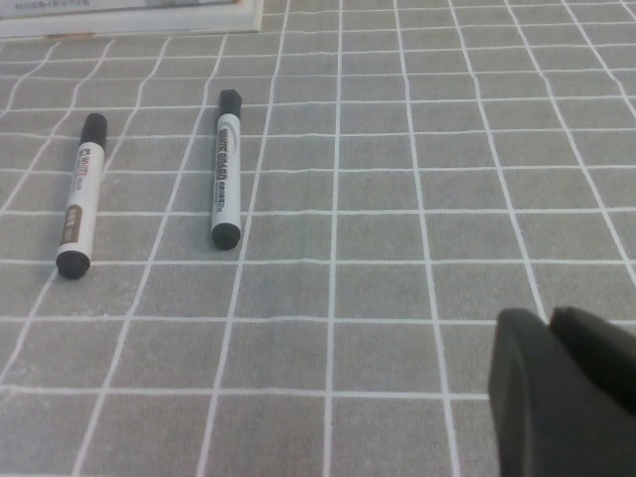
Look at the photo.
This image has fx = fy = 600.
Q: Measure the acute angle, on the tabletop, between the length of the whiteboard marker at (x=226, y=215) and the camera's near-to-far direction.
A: Approx. 2°.
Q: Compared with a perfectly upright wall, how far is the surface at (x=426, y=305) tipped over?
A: Approx. 90°.
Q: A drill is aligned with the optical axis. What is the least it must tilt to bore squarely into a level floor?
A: Approx. 48°.
